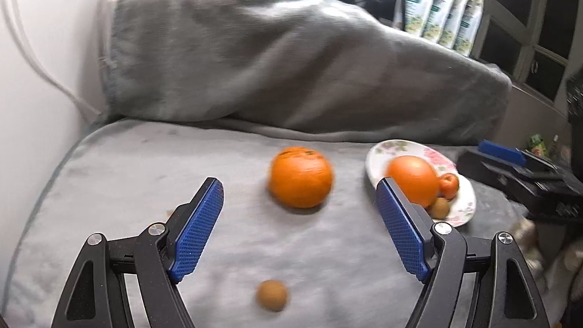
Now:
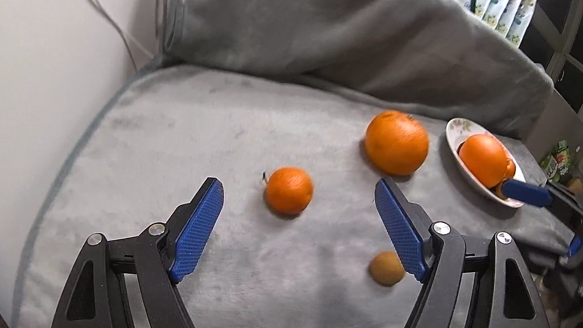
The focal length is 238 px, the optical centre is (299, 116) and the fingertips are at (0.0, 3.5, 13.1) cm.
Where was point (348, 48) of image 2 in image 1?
[257, 90]
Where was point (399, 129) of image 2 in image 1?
[291, 166]
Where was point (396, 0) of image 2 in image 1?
[298, 36]
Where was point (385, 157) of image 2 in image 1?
[284, 192]
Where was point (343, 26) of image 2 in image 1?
[249, 71]
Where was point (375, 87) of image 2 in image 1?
[296, 122]
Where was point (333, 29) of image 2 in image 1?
[240, 75]
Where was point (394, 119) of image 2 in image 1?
[288, 157]
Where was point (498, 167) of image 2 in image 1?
[426, 188]
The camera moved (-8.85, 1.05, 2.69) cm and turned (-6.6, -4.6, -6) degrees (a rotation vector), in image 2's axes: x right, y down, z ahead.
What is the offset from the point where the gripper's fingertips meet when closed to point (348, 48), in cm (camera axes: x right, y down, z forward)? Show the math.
Match in image 1: (257, 90)
Lens distortion: small
With the camera's turn undone = (257, 90) rotated by (6.6, 4.6, 6) degrees = (280, 59)
Parallax in x = 280 − 348 = -68 px
Pixels from centre = 280 − 299 = -19 px
Depth = (focal length × move right − pixels from centre × move ahead) / parallax = (238 × (-8.85) − (-19) × 2.69) / (-68) = (-2106.3 − (-51.11)) / (-68) = -2055.19 / (-68) = 30.2 cm
Right of the camera ≈ 6.5 cm
Down from the camera ≈ -9.1 cm
From the fingertips = (right, down, depth) − fingertips = (6.5, -9.1, 30.2) − (0.0, 3.5, 13.1) = (6.5, -12.6, 17.1) cm
Is that point where the fingertips would close? no
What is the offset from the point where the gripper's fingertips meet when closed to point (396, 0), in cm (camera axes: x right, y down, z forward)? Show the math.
Match in image 1: (298, 36)
Lens distortion: too large to triangulate
Depth ≈ 26.1 cm
Right of the camera ≈ 12.4 cm
Down from the camera ≈ -14.8 cm
From the fingertips = (right, down, depth) − fingertips = (12.4, -14.8, 26.1) − (0.0, 3.5, 13.1) = (12.4, -18.3, 13.0) cm
Is that point where the fingertips would close? no
